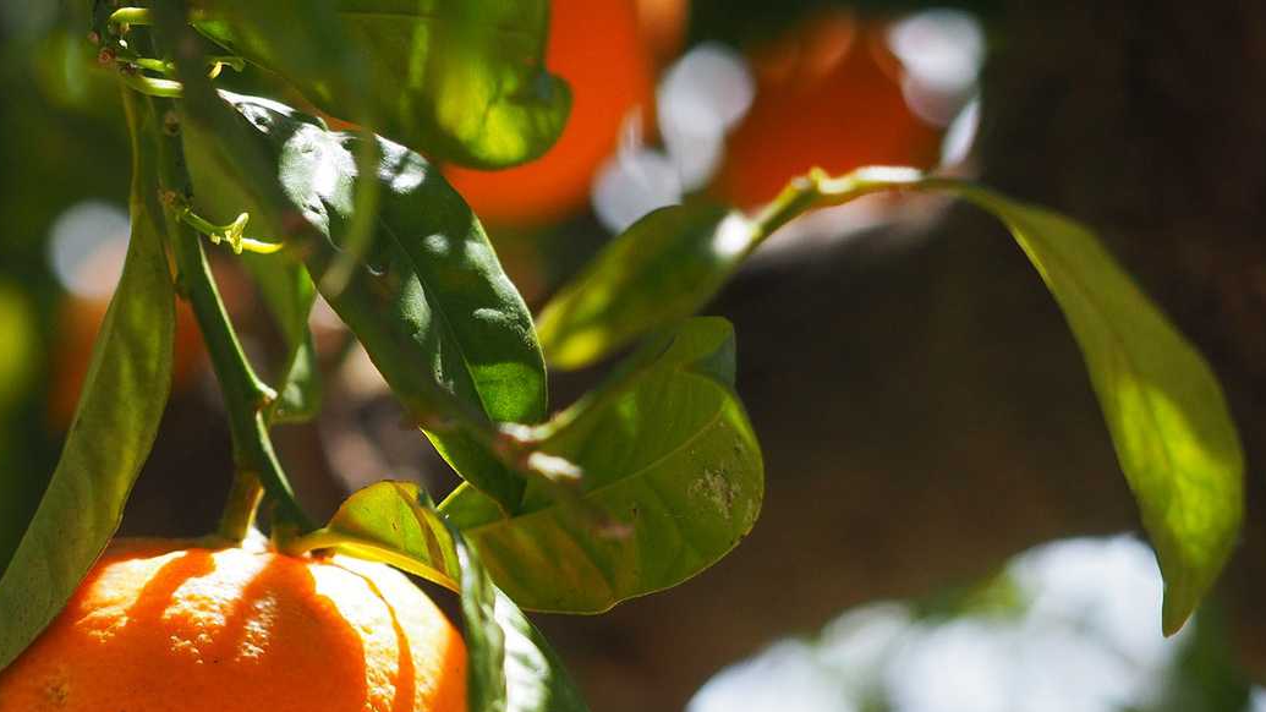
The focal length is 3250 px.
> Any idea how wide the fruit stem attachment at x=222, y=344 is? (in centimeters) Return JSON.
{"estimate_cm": 0.4}
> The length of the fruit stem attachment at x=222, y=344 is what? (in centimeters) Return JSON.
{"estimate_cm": 5.4}
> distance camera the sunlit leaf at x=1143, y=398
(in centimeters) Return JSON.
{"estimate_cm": 38.2}
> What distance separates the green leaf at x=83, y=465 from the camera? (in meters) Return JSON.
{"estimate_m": 0.375}
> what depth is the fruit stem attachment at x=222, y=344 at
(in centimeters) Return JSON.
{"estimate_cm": 38.8}
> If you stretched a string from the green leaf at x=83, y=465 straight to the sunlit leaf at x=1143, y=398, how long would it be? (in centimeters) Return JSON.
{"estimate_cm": 12.4}
